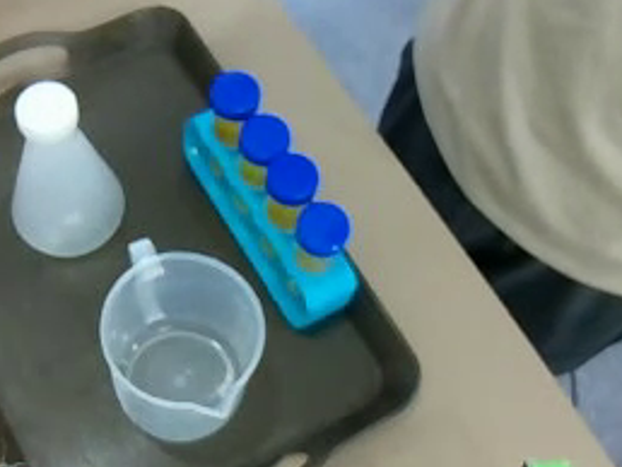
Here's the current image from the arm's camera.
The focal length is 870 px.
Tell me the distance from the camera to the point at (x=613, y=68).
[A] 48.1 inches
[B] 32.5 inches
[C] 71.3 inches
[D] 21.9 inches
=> [D] 21.9 inches
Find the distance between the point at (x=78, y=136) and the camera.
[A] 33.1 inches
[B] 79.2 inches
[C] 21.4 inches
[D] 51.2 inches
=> [C] 21.4 inches
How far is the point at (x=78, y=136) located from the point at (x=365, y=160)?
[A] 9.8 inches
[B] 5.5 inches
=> [A] 9.8 inches
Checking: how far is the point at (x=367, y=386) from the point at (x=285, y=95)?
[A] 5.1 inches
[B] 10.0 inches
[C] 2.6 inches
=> [B] 10.0 inches
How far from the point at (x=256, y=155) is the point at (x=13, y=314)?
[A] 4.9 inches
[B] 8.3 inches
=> [B] 8.3 inches
